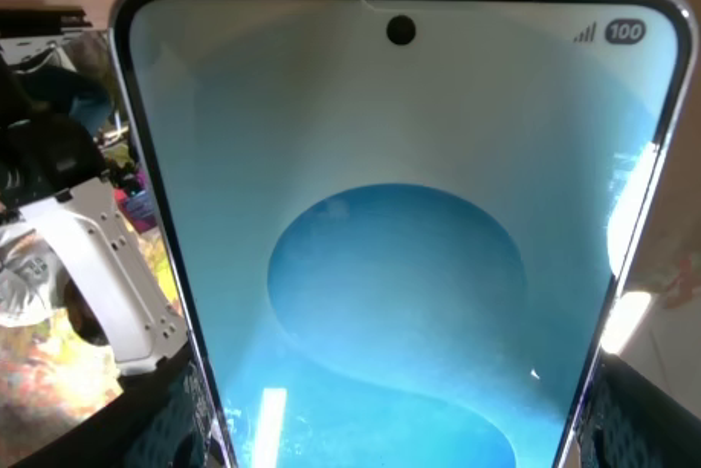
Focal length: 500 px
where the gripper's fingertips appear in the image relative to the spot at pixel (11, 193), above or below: below
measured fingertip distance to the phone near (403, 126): 0.051 m
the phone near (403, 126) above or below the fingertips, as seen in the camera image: above
